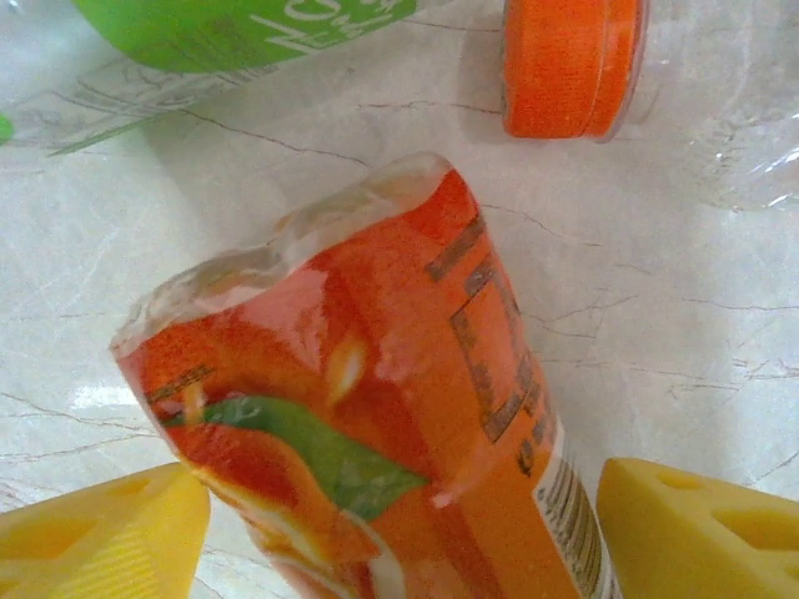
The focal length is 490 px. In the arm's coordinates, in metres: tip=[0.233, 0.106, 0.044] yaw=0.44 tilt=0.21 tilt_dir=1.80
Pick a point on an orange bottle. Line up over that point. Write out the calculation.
Orange bottle: at (375, 437)
Where the gripper would land: (394, 402)
Gap right in the picture ≈ -0.004 m
Gap up in the picture ≈ 0.026 m (as if seen from straight overhead; perspective puts the point's pixel below the landing spot)
Picture right, in the arm's axes = (cos(yaw), sin(yaw)) = (cos(0.44), sin(0.44)) = (0.905, 0.426)
Picture up, in the arm's axes = (-sin(yaw), cos(yaw)) = (-0.426, 0.905)
Move = gap right × picture right + gap up × picture up = -0.004 × (0.905, 0.426) + 0.026 × (-0.426, 0.905) = (-0.015, 0.022) m
New position = tip + move = (0.233, 0.106) + (-0.015, 0.022) = (0.218, 0.128) m
Length of the move = √((-0.015)² + 0.022²) = 0.027 m
Lined up before moving (within 0.02 m)? 0.027 ≥ 0.02, so no
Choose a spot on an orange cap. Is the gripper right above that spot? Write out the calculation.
Orange cap: at (568, 69)
Where the gripper would land: (394, 402)
Gap right in the picture ≈ 0.027 m
Gap up in the picture ≈ 0.072 m
Picture right, in the arm's axes = (cos(yaw), sin(yaw)) = (cos(0.44), sin(0.44)) = (0.905, 0.426)
Picture up, in the arm's axes = (-sin(yaw), cos(yaw)) = (-0.426, 0.905)
Move = gap right × picture right + gap up × picture up = 0.027 × (0.905, 0.426) + 0.072 × (-0.426, 0.905) = (-0.006, 0.077) m
New position = tip + move = (0.233, 0.106) + (-0.006, 0.077) = (0.227, 0.183) m
Length of the move = √((-0.006)² + 0.077²) = 0.077 m
Lined up (within 0.02 m)? 0.077 ≥ 0.02, so no
